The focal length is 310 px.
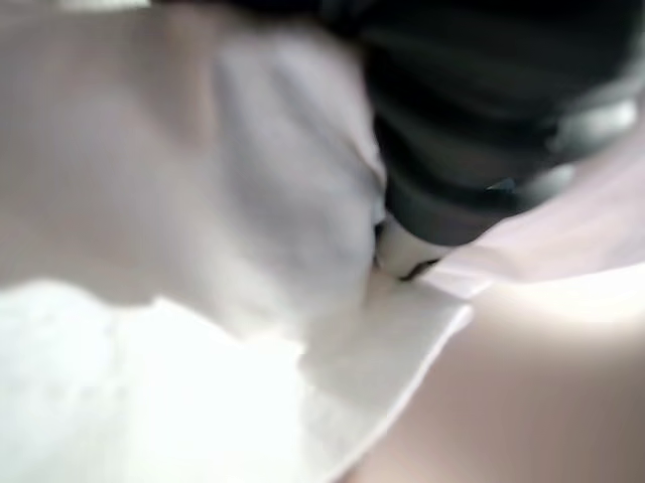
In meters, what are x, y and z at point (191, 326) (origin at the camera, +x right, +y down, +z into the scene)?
(-0.044, 0.022, 0.101)

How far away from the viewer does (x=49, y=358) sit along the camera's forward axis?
0.092m

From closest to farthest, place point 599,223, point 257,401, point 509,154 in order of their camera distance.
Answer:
point 509,154 → point 599,223 → point 257,401

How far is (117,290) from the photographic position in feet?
0.315

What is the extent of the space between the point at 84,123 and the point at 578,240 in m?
0.131

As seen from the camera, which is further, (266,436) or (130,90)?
(266,436)

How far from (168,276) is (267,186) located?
4.2 centimetres

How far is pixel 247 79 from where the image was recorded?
0.230 ft

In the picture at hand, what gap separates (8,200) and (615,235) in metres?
0.156

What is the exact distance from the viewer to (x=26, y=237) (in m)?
0.086

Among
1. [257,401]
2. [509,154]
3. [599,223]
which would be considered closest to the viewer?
[509,154]

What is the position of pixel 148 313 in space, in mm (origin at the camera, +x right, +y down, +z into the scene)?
(-58, 17, 99)

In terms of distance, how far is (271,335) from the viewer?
0.335 feet

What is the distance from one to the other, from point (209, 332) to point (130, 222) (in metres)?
0.041

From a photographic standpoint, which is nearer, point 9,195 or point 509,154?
point 509,154

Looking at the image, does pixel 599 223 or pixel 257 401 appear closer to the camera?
pixel 599 223

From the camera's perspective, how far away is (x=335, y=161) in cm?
8.0

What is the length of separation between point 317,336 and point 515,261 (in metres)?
0.064

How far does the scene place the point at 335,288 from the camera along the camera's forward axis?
0.310ft

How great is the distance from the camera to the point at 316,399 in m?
0.116

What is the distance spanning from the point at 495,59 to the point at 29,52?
0.364 feet

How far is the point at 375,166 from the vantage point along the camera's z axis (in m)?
0.080

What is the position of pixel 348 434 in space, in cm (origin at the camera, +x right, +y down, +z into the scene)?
(0.7, 6.4, 11.5)
